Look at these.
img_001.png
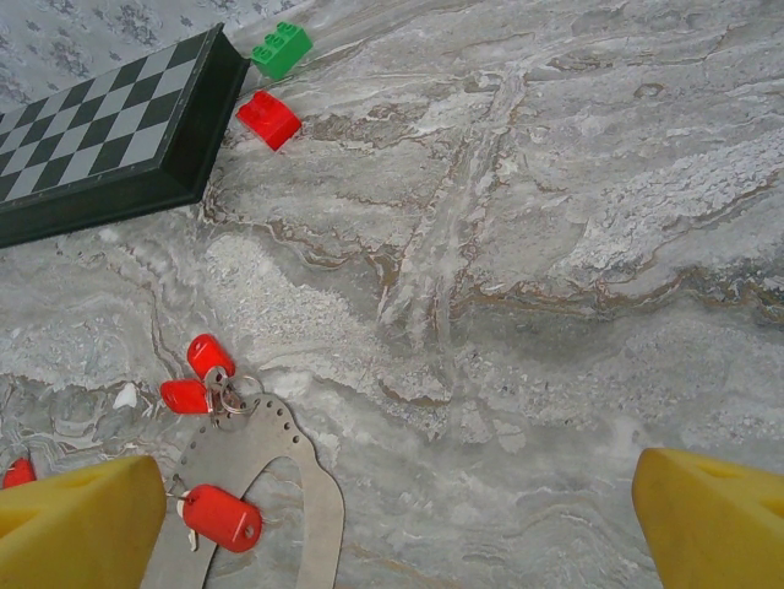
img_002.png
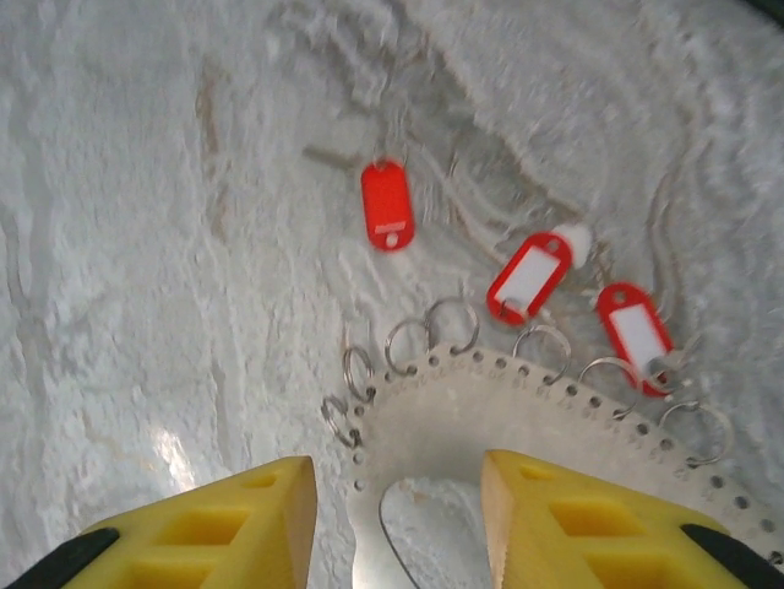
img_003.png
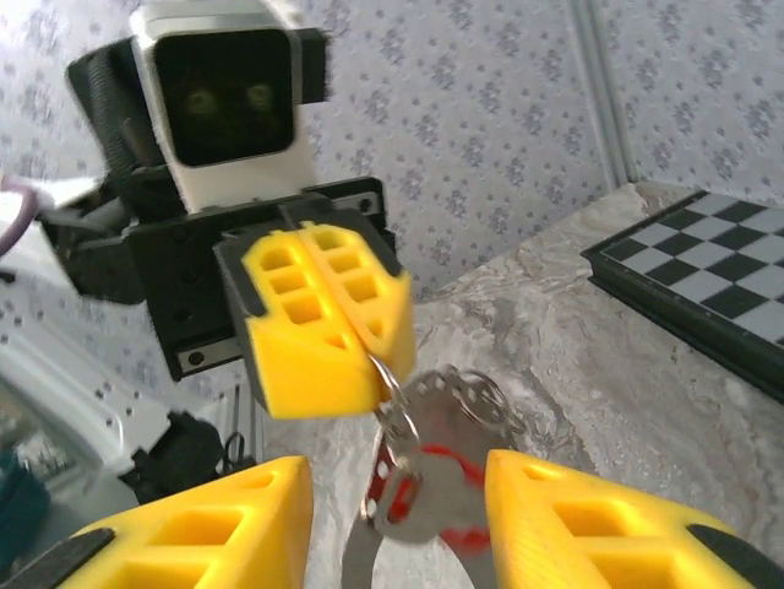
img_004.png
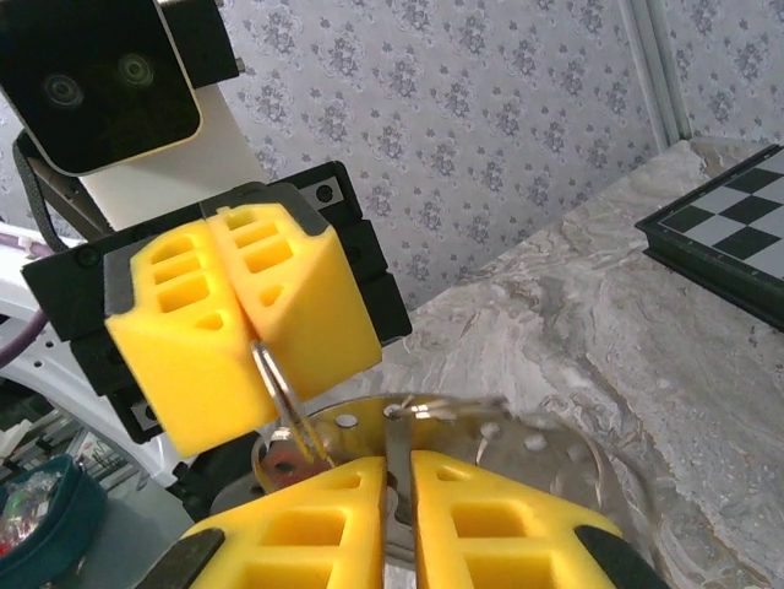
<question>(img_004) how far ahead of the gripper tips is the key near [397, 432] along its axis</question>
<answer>0.3 in</answer>
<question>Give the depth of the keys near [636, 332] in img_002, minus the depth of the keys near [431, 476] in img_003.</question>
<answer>2.9 in</answer>
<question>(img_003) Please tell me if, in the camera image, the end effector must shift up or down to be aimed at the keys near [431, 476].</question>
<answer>down</answer>
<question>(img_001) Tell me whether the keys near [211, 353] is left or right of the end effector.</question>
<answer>left</answer>
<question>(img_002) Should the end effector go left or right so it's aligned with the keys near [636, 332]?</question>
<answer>right</answer>
